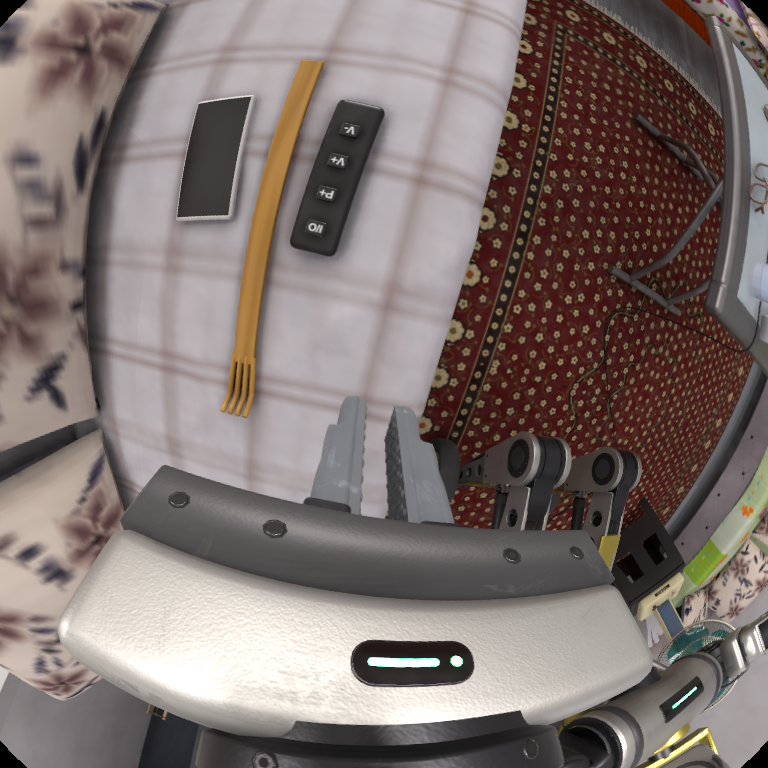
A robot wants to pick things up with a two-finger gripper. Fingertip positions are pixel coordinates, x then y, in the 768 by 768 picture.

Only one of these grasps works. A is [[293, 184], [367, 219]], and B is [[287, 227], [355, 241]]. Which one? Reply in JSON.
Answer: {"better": "A", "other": "off_balance"}

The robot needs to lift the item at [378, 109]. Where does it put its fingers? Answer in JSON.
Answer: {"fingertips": [[304, 169], [371, 184]]}

